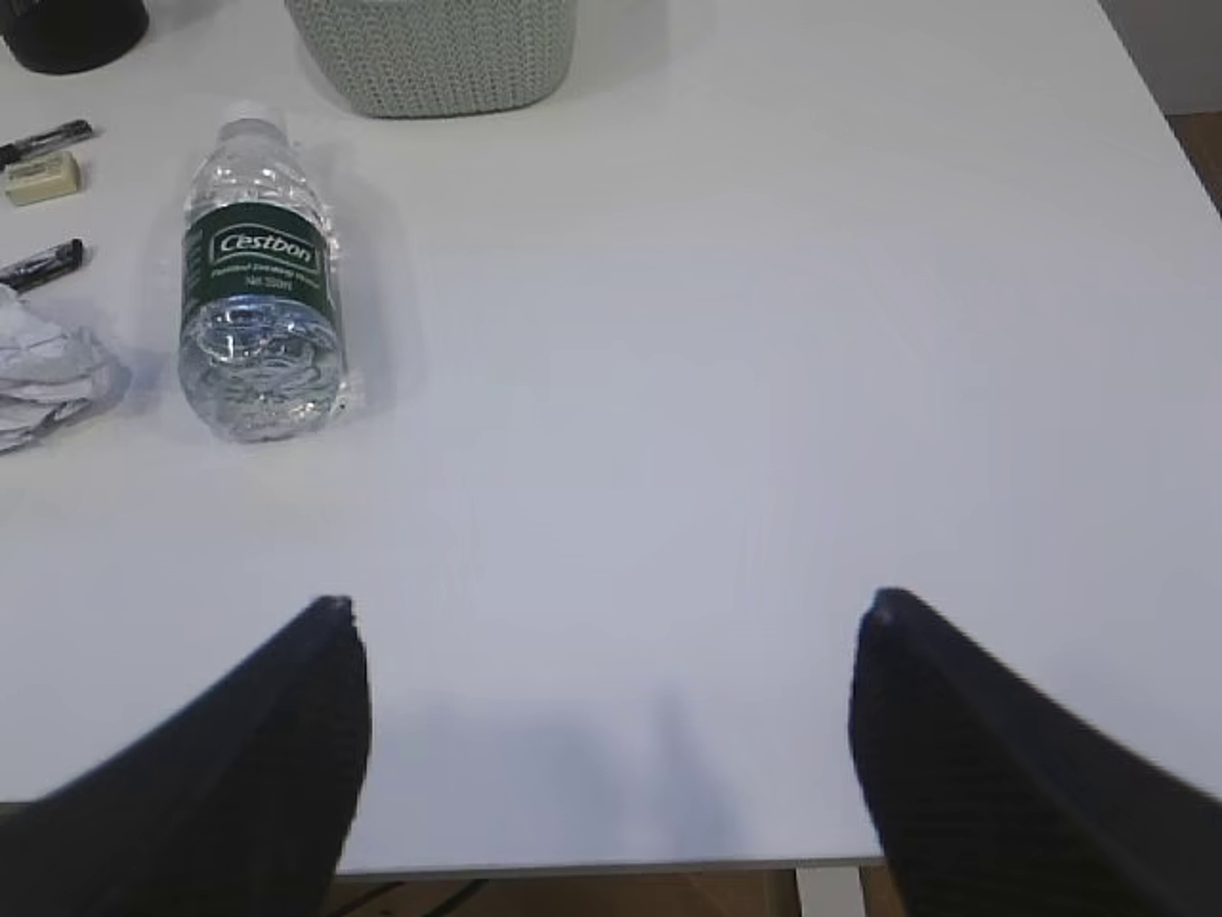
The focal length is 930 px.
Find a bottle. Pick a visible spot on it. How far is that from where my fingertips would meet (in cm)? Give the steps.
Where the fingertips would meet: at (606, 619), depth ≈ 12.1 cm
Bottle: at (264, 277), depth ≈ 36.9 cm
Ahead = object depth - fingertip depth = 36.9 - 12.1 = 24.8 cm
Right of the fingertips ≈ -13.6 cm
Down from the fingertips ≈ -8.2 cm
Straight-line distance = √(ahead² + right² + down²) = √(24.8² + (-13.6)² + (-8.2)²) = 29.4 cm
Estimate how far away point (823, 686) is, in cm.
32.5
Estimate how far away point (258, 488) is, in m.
0.380
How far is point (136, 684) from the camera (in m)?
0.337
